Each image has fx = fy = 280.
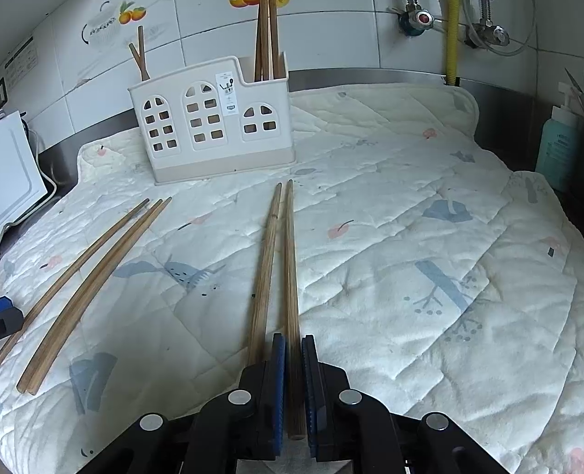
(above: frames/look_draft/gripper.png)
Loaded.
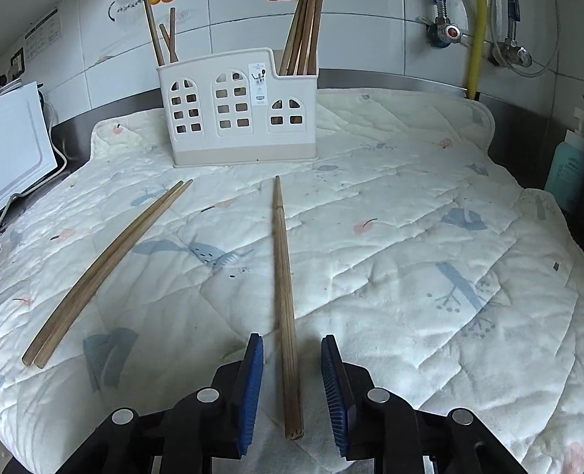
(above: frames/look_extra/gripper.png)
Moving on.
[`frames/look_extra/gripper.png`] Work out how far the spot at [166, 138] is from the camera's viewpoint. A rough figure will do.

Looks like 48 cm.

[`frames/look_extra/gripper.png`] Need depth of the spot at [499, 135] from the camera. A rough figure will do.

Roughly 39 cm from the viewpoint.

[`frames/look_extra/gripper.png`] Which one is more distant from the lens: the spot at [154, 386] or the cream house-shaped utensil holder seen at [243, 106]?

I think the cream house-shaped utensil holder seen at [243, 106].

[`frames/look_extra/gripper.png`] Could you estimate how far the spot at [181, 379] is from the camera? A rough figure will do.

Around 11 cm.

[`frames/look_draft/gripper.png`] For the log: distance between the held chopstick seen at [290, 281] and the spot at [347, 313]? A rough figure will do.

Roughly 4 cm in a straight line.

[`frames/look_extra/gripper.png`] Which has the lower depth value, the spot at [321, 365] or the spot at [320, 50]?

The spot at [321, 365] is closest.

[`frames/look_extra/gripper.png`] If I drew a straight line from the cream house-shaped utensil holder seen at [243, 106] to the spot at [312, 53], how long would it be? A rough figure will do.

Close to 10 cm.

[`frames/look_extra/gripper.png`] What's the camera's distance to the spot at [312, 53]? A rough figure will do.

The camera is 26 cm from the spot at [312, 53].

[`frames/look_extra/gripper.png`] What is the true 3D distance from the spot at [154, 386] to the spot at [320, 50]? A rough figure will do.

About 50 cm.

